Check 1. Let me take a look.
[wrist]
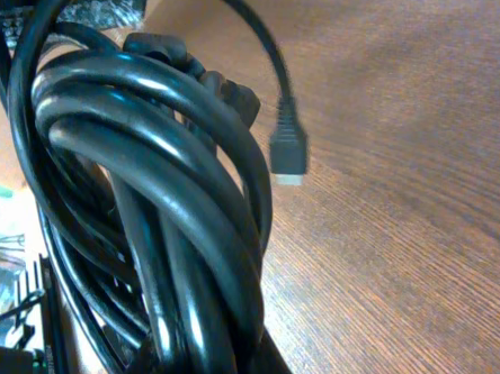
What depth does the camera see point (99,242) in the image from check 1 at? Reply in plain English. The depth is 10.8 cm.
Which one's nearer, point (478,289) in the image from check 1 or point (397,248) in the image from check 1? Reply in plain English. That would be point (478,289) in the image from check 1.
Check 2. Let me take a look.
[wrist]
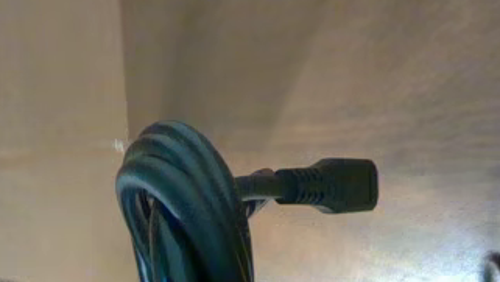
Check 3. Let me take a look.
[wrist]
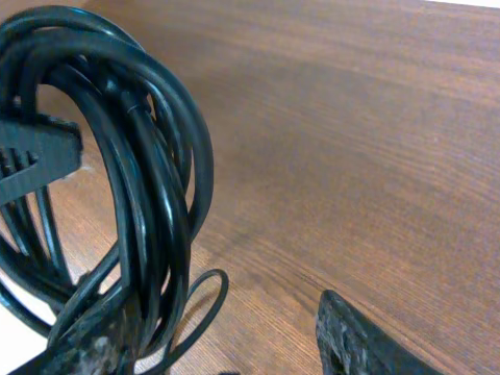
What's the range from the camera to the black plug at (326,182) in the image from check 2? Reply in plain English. It's about 15.3 cm away.
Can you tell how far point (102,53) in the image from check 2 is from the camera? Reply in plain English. 85.8 cm.
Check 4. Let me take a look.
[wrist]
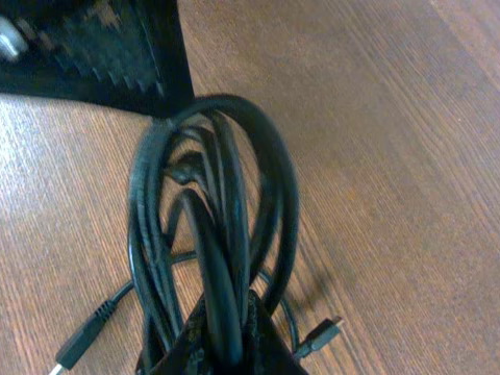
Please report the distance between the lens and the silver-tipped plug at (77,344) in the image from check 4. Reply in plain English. Somewhere near 20.7 cm.
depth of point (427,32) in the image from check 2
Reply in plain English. 28.4 cm from the camera.
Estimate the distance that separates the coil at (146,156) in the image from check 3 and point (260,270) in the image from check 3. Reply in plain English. Roughly 23.9 cm.
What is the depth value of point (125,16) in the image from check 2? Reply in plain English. I'd say 85.4 cm.
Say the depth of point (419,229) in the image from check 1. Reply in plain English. Around 22.7 cm.
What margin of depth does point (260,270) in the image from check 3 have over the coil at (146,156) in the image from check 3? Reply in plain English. My estimate is 21.8 cm.
